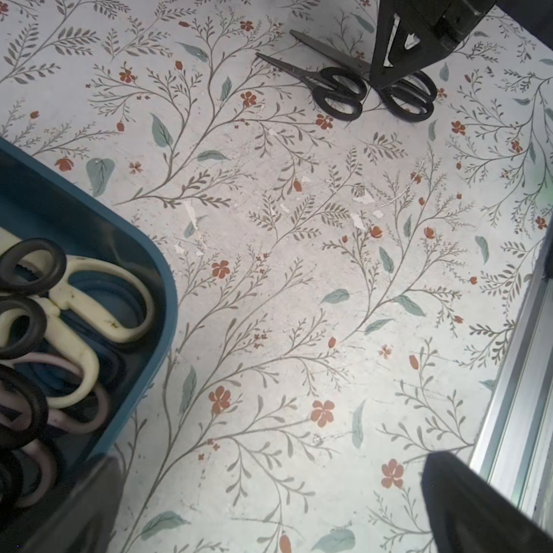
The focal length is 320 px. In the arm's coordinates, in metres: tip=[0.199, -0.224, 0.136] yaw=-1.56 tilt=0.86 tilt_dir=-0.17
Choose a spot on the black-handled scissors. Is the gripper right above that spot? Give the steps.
Black-handled scissors: at (327, 88)
Spot straight below the gripper: (228, 440)
Gap right in the image ≈ 0.085 m
Gap up in the image ≈ 0.304 m
Image right, in the arm's axes = (cos(yaw), sin(yaw)) = (cos(-1.56), sin(-1.56)) = (0.011, -1.000)
Image up, in the arm's axes = (-sin(yaw), cos(yaw)) = (1.000, 0.011)
Move = gap right * image right + gap up * image up = 0.085 * (0.011, -1.000) + 0.304 * (1.000, 0.011) = (0.305, -0.082) m
Target = tip + move = (0.199, -0.224) + (0.305, -0.082) = (0.504, -0.306) m
Length of the move = sqrt(0.305^2 + (-0.082)^2) = 0.316 m
Lined up (within 0.02 m)? 0.316 >= 0.02, so no
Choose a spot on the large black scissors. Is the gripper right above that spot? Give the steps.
Large black scissors: at (413, 90)
Spot straight below the gripper: (228, 440)
Gap right in the image ≈ 0.181 m
Gap up in the image ≈ 0.318 m
Image right, in the arm's axes = (cos(yaw), sin(yaw)) = (cos(-1.56), sin(-1.56)) = (0.011, -1.000)
Image up, in the arm's axes = (-sin(yaw), cos(yaw)) = (1.000, 0.011)
Move = gap right * image right + gap up * image up = 0.181 * (0.011, -1.000) + 0.318 * (1.000, 0.011) = (0.320, -0.178) m
Target = tip + move = (0.199, -0.224) + (0.320, -0.178) = (0.519, -0.402) m
Length of the move = sqrt(0.320^2 + (-0.178)^2) = 0.366 m
Lined up (within 0.02 m)? 0.366 >= 0.02, so no
